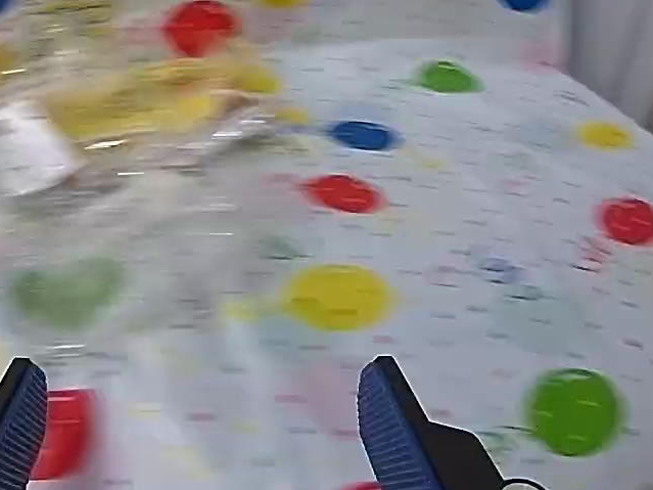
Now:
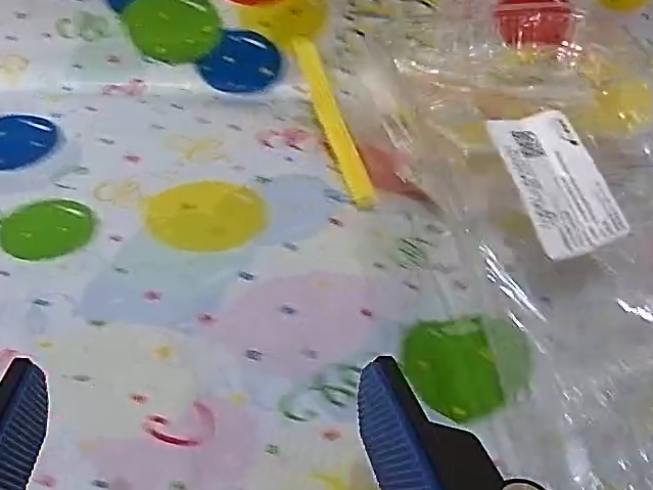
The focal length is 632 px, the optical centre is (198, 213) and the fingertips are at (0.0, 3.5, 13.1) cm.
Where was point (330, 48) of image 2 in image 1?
[23, 86]
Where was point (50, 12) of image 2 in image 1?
out of view
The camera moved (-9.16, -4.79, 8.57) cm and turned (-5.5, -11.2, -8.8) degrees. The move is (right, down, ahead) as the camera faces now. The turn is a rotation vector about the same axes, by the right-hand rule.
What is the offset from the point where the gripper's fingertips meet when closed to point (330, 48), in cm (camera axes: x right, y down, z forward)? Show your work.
Same point in image 1: (23, 86)
Lens distortion: too large to triangulate
Estimated depth ≈ 33.3 cm
Right of the camera ≈ 7.2 cm
Down from the camera ≈ -9.0 cm
From the fingertips = (right, down, depth) - fingertips = (7.2, -9.0, 33.3) - (0.0, 3.5, 13.1) = (7.2, -12.5, 20.2) cm
Between the fingers? no
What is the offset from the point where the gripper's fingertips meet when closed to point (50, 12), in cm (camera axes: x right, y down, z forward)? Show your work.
Same point in image 1: out of view, so can't triangulate
Estimated depth ≈ 33.0 cm
Right of the camera ≈ -8.2 cm
Down from the camera ≈ -11.1 cm
From the fingertips = (right, down, depth) - fingertips = (-8.2, -11.1, 33.0) - (0.0, 3.5, 13.1) = (-8.2, -14.6, 19.9) cm
Between the fingers? no
